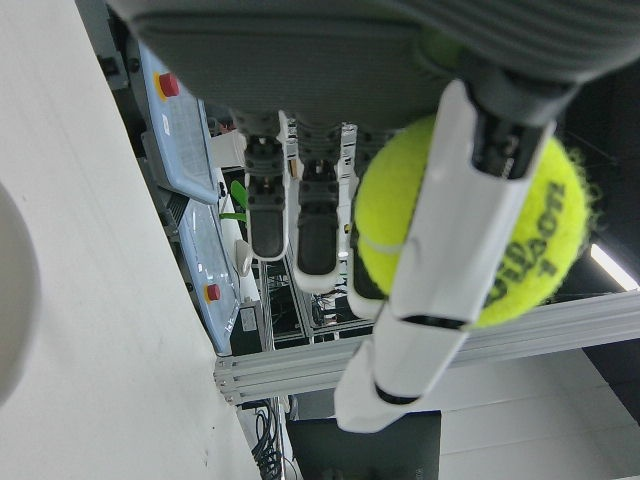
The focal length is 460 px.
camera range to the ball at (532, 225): 91 mm
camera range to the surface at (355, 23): 74 mm
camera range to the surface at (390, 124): 99 mm
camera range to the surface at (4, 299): 173 mm
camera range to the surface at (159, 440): 444 mm
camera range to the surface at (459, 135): 75 mm
